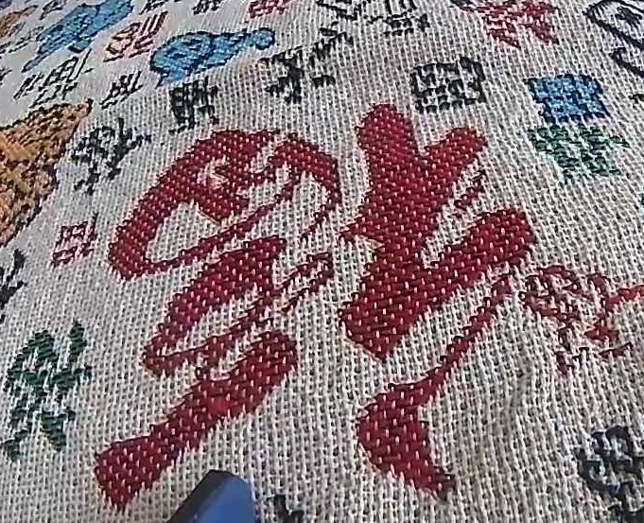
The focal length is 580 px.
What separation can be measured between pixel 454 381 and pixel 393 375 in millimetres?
14

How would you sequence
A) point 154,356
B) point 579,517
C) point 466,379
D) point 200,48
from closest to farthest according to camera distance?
point 579,517 < point 466,379 < point 154,356 < point 200,48

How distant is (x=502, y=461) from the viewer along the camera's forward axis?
107 millimetres

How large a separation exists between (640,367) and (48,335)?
163 millimetres

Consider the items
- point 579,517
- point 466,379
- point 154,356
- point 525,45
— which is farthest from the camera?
point 525,45

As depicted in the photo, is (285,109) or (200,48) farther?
(200,48)

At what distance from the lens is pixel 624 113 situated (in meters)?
0.163

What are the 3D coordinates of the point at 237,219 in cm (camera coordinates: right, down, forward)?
(-2.5, -1.2, 17.0)

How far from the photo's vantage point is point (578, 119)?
6.48 inches

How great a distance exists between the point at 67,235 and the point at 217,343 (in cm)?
8.4

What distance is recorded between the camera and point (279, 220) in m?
0.165

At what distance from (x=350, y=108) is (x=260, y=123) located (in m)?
0.031

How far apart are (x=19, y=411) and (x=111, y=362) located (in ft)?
0.117

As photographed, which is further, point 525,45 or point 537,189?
point 525,45

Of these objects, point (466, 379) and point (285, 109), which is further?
point (285, 109)

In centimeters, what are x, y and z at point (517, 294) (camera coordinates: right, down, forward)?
(4.6, 0.8, 13.1)

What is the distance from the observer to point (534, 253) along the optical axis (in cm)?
13.7

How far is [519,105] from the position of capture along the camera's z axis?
0.564 feet

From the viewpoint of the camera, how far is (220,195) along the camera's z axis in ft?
0.590

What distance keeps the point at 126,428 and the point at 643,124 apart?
172 mm

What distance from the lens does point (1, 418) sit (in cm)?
15.1

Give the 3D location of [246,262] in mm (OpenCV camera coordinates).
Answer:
(-21, 0, 159)

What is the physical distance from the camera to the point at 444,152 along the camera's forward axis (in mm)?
167
